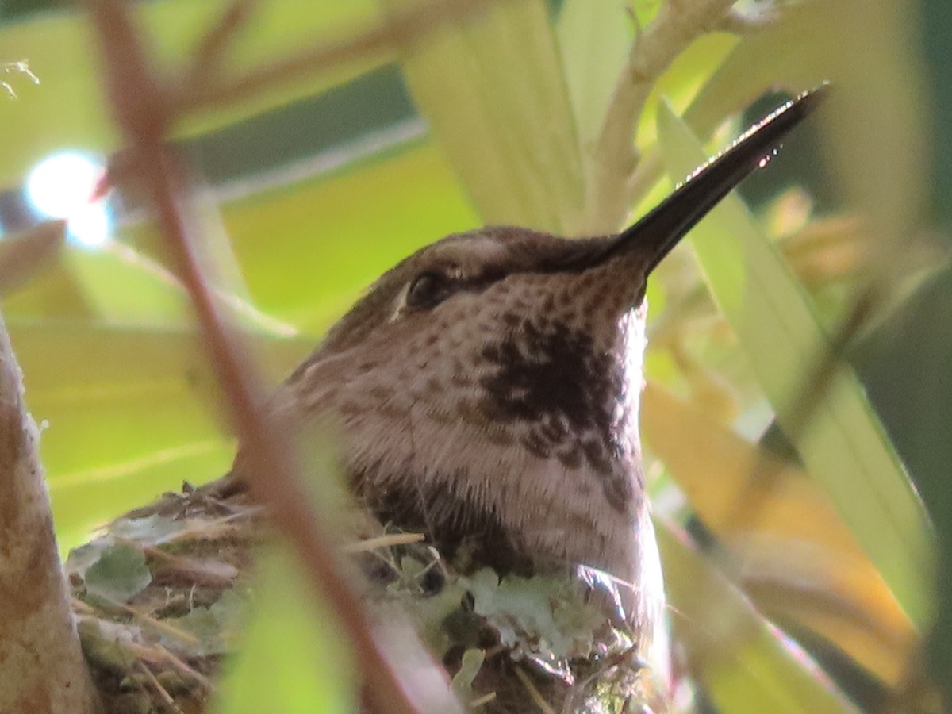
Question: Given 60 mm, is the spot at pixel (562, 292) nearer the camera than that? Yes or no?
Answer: No.

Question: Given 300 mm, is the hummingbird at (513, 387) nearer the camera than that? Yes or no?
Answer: Yes.

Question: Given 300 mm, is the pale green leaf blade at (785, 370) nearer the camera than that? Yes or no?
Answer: Yes.

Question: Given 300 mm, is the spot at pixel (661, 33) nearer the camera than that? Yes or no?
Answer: Yes.

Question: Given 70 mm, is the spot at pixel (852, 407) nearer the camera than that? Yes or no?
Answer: No.

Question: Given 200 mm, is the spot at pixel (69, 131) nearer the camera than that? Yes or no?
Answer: Yes.

